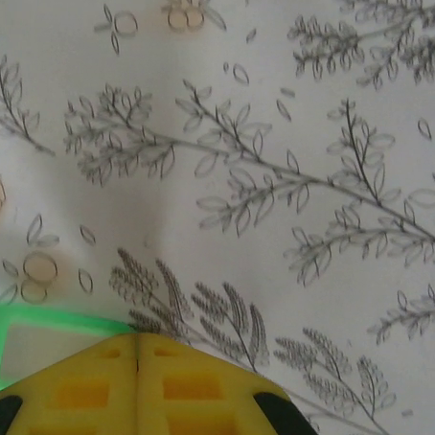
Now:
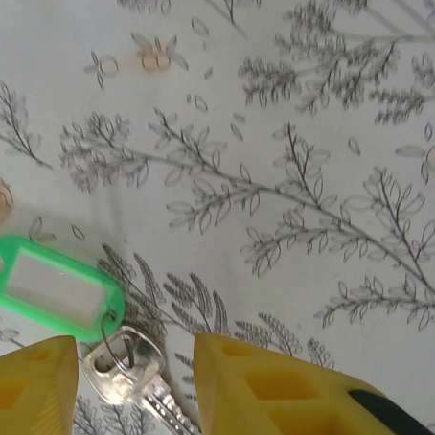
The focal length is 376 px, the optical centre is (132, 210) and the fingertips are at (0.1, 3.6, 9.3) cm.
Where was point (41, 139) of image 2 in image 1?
[40, 118]
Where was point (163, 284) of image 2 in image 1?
[191, 295]
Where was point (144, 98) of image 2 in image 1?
[170, 66]
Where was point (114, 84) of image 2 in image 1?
[132, 48]
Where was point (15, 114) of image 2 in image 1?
[7, 86]
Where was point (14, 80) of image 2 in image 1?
[5, 42]
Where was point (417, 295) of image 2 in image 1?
out of view
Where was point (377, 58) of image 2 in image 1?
out of view
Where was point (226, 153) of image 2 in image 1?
[270, 137]
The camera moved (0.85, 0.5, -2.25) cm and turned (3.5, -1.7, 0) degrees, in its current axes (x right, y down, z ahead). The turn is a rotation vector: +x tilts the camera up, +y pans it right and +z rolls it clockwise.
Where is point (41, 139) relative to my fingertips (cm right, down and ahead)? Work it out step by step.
Match in image 1: (40, 118)
Lens distortion: small
Without the rotation = (40, 118) rotated by (-3.5, 1.7, 0) degrees = (53, 143)
Parallax in x = 53 − 41 = 12 px
Pixels from centre = 53 − 132 = -79 px
Depth = (focal length × move right − pixels from centre × move ahead) / parallax = (376 × 0.85 − (-79) × (-2.25)) / 12 = (319.6 − 177.75) / 12 = 141.85 / 12 = 11.8 cm
Right of the camera = (x − centre x) × depth / focal length = (41 − 132) × 11.8 / 376 = -2.9 cm
Down from the camera = (y − centre y) × depth / focal length = (139 − 210) × 11.8 / 376 = -2.2 cm
Offset = (right, down, depth) − fingertips = (-2.9, -2.2, 11.8) − (0.1, 3.6, 9.3) = (-3.0, -5.8, 2.5) cm
Between the fingers? no
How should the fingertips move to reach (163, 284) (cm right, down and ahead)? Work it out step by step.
Match in image 1: (191, 295)
Lens distortion: small
Without the rotation = (191, 295) rotated by (-3.5, 1.7, 0) degrees = (204, 320)
Parallax in x = 204 − 163 = 41 px
Pixels from centre = 204 − 132 = 72 px
Depth = (focal length × move right − pixels from centre × move ahead) / parallax = (376 × 0.85 − 72 × (-2.25)) / 41 = (319.6 − (-162)) / 41 = 481.6 / 41 = 11.7 cm
Right of the camera = (x − centre x) × depth / focal length = (163 − 132) × 11.7 / 376 = 1.0 cm
Down from the camera = (y − centre y) × depth / focal length = (284 − 210) × 11.7 / 376 = 2.3 cm
Offset = (right, down, depth) − fingertips = (1.0, 2.3, 11.7) − (0.1, 3.6, 9.3) = (0.9, -1.3, 2.4) cm
Between the fingers? no
